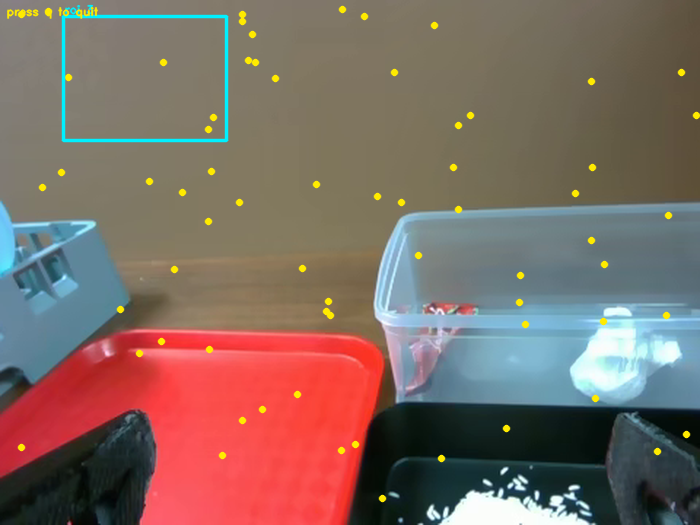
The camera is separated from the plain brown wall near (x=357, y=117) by 56.9 cm.
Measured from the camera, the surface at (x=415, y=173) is 58.8 cm away.
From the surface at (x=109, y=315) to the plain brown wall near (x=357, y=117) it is 36.7 cm.
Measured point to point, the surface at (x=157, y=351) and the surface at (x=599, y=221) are 42.9 cm apart.
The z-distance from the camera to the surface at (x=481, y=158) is 56.7 cm.
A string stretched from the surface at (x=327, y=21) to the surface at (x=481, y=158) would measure 23.7 cm.
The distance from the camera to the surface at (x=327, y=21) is 52.8 cm.
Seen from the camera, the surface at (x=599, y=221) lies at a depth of 39.8 cm.
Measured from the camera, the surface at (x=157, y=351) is 47.3 cm away.
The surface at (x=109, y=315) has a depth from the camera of 55.2 cm.
